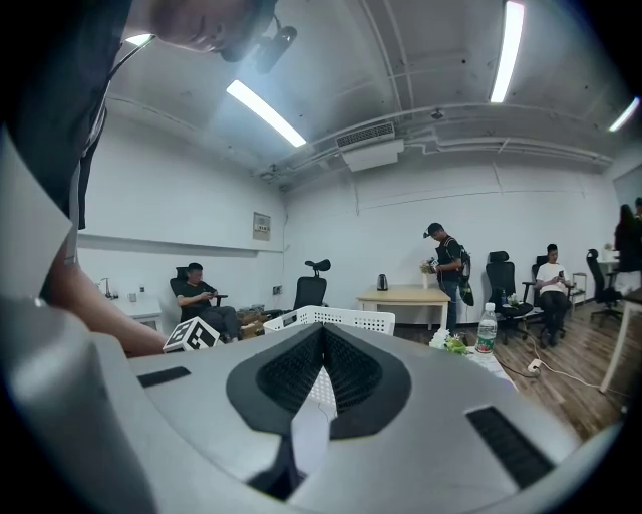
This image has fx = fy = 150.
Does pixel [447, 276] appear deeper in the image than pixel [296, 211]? No.
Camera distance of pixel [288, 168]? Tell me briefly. Approximately 9.5 feet.
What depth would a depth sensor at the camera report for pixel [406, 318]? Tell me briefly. Looks like 7.5 feet.
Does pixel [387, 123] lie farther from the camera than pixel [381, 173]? No.
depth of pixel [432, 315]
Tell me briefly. 6.8 feet from the camera.
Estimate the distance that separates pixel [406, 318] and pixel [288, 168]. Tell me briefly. Roughly 12.0 feet.
